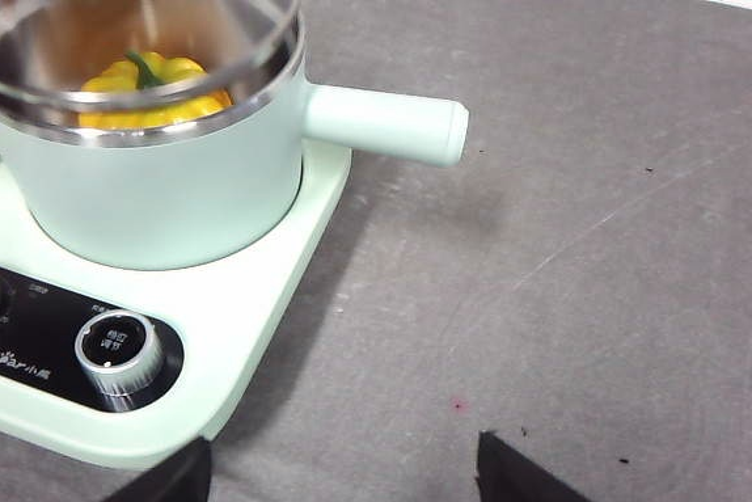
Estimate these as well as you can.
> In this image, how far are the gripper's fingertips from the pot at pixel (173, 195)? (in mm) No need to be exact.
180
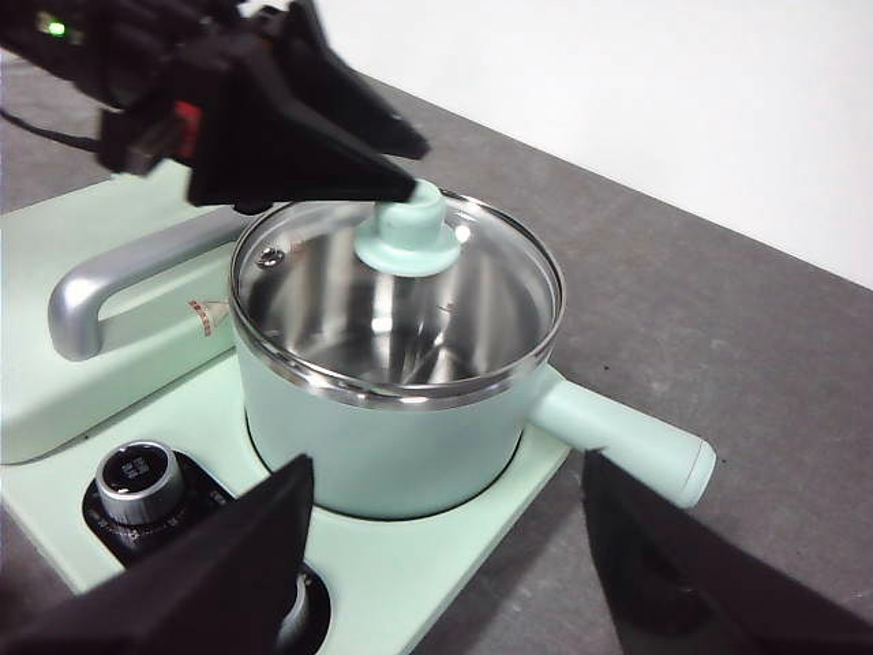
> In this image, how far are the gripper's fingertips from the pot at pixel (428, 412)? (in mm) No need to be exact.
122
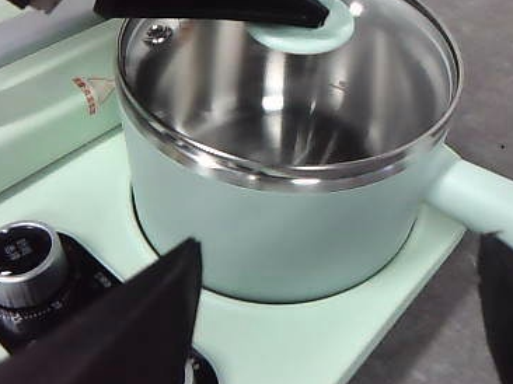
> In this image, how far are the gripper's fingertips from the pot at pixel (282, 171)? (in mm) No need to be exact.
117
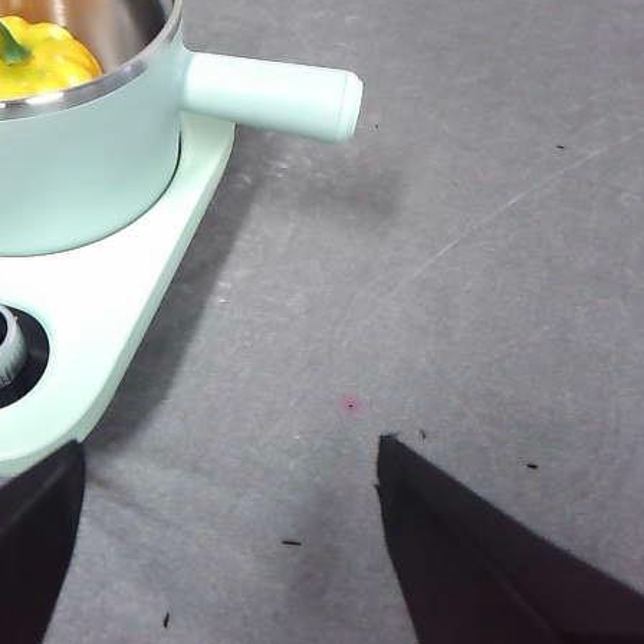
> In this image, how far are the gripper's fingertips from the pot at pixel (43, 173)? (in mm) No need to be exact.
180
